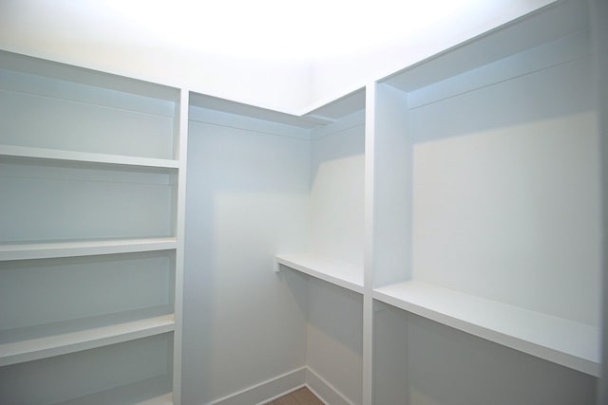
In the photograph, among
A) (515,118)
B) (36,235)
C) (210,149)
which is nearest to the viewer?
(515,118)

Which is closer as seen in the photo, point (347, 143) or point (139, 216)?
point (139, 216)

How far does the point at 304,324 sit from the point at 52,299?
1.49 metres

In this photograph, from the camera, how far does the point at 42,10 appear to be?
1.22 metres

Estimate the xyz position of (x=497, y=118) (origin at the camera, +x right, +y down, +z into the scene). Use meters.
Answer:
(0.77, -0.34, 1.06)

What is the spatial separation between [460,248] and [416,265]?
223 mm

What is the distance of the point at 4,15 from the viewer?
116cm

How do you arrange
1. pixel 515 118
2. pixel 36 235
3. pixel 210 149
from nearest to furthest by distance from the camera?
pixel 515 118 < pixel 36 235 < pixel 210 149

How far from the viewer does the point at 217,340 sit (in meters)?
1.67

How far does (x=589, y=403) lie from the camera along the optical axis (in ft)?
2.71

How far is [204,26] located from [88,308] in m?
1.70

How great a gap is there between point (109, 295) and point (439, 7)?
2.15m

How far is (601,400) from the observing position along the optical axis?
0.60m

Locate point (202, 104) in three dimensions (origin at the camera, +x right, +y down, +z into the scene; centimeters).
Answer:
(-59, -57, 154)

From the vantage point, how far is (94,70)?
1.11 m

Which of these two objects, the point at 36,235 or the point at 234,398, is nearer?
the point at 36,235

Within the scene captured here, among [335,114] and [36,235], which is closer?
[36,235]

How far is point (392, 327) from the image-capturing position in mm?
1254

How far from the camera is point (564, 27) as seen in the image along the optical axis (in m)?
0.84

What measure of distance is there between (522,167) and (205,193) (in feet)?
5.14

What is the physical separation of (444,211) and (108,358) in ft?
5.97

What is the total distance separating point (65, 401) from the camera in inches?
49.8

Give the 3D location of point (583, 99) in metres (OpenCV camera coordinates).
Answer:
(0.91, -0.34, 0.86)
